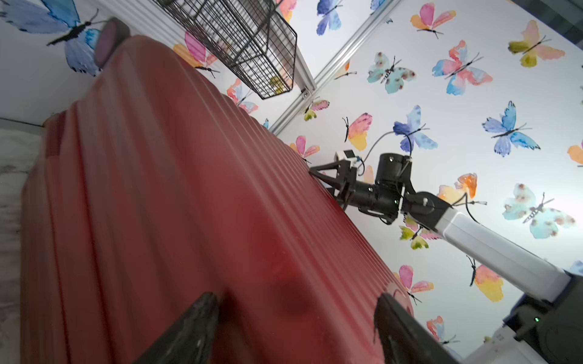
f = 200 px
Prompt: Which one is farther, camera-wise: the point at (326, 91) or the suitcase at (164, 202)? Format: JSON
Response: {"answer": "point at (326, 91)"}

Prompt: How far apart, point to point, are the suitcase at (164, 202) and the point at (526, 85)? (Unit: inches) Format: JSON
Response: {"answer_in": 37.4}

Prompt: Is the point at (526, 85) less than 10 in out from the lens? Format: JSON
Response: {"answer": false}

Prompt: the depth at the point at (175, 295)? (Unit: inches) Format: JSON
Response: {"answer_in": 4.1}

